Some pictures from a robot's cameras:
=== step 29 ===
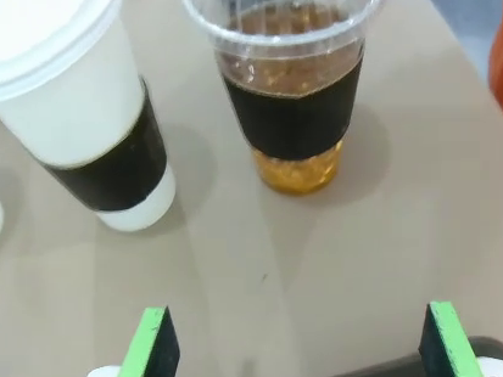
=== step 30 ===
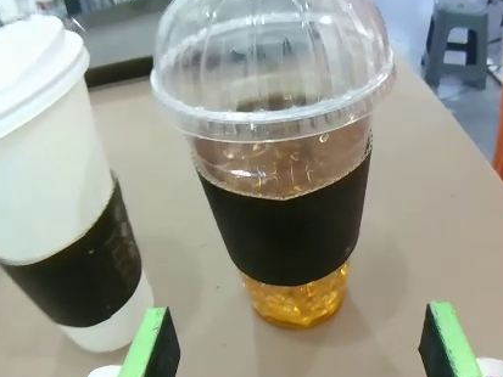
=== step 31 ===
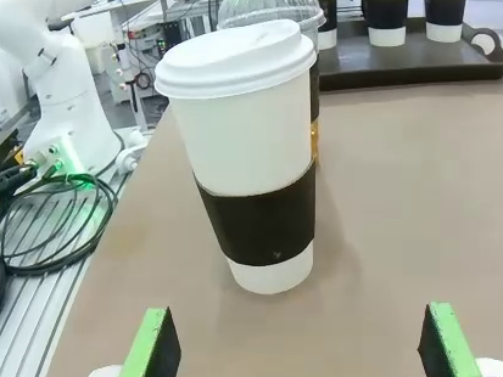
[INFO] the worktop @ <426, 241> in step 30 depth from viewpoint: 27 cm
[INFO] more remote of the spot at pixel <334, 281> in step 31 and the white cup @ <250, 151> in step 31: the spot at pixel <334, 281> in step 31
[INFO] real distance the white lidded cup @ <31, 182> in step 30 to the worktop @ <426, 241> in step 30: 23 cm
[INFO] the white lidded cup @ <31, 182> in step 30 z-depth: 15 cm
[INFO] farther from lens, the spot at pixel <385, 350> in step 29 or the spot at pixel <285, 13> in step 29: the spot at pixel <385, 350> in step 29
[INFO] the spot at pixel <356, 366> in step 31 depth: 24 cm
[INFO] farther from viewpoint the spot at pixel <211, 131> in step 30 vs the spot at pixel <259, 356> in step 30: the spot at pixel <259, 356> in step 30
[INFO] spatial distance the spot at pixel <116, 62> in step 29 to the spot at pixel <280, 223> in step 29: 15 cm
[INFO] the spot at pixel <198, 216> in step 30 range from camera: 32 cm
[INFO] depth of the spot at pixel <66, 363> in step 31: 27 cm
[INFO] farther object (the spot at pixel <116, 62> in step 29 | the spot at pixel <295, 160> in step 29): the spot at pixel <295, 160> in step 29
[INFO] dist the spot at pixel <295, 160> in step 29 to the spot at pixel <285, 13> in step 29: 11 cm
